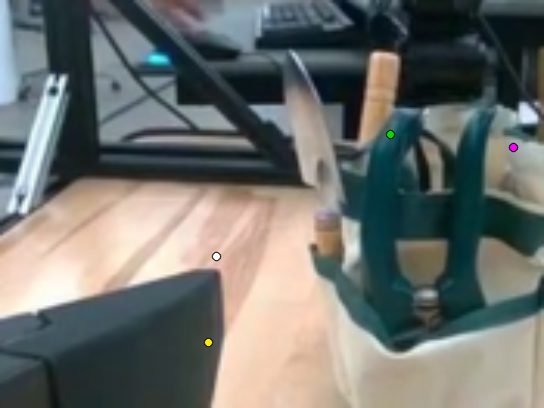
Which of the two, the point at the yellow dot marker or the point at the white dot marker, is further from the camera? the point at the white dot marker
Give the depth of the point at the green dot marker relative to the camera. 29.4 centimeters
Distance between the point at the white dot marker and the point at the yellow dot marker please 51.6 centimeters
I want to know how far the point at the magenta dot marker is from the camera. 32.1 centimeters
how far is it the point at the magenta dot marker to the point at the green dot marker 6.3 centimeters
